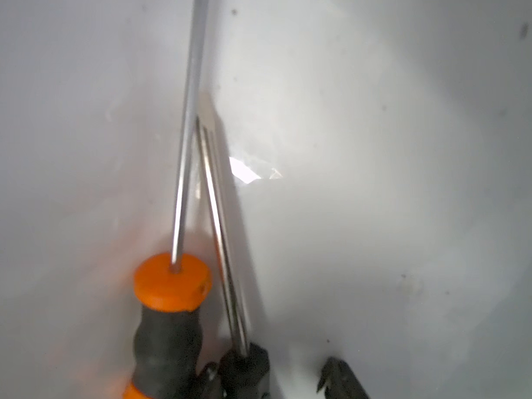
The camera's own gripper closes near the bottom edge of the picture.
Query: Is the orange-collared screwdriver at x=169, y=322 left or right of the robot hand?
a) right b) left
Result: b)
